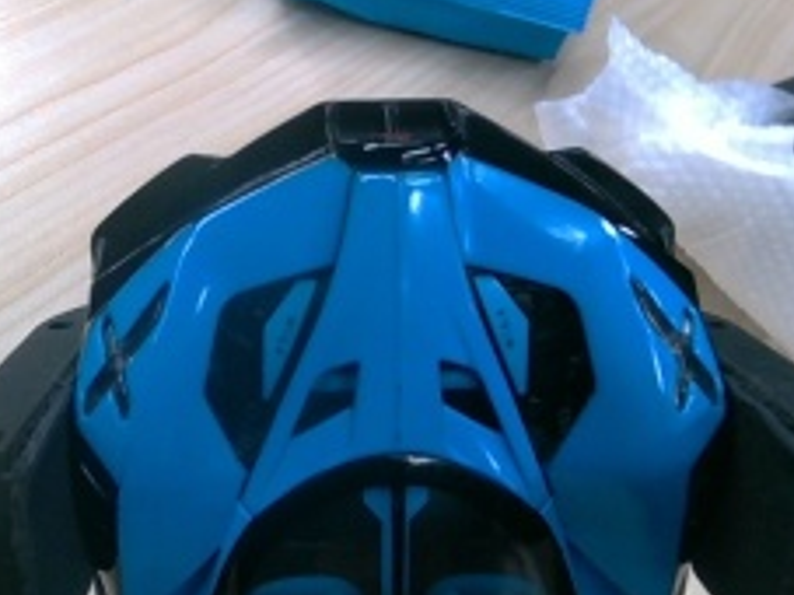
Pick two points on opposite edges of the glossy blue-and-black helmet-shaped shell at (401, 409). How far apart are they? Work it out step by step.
Physical size ~ 6.2 cm
Edge pixels: (75, 409), (722, 409)
Apparent size = 722 - 75 = 647 px
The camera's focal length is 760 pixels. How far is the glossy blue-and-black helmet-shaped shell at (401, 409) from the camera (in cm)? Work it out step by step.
Depth = focal length * physical size / apparent size = 760 * 6.2 / 647 = 7.3 cm
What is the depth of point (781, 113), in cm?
18.5
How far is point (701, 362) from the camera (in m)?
0.071
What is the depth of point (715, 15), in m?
0.340
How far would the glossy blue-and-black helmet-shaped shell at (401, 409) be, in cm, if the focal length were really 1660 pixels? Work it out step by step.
Depth = focal length * physical size / apparent size = 1660 * 6.2 / 647 = 15.9 cm
